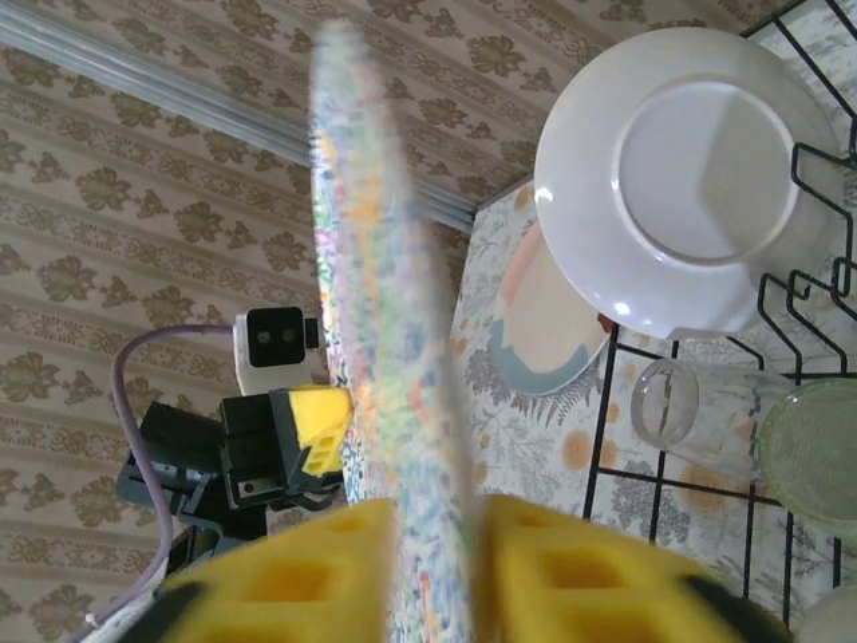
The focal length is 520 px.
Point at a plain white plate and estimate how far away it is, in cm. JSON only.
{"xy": [683, 176], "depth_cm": 31.1}
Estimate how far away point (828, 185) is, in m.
0.320
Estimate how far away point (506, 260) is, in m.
0.775
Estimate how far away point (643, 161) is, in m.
0.310
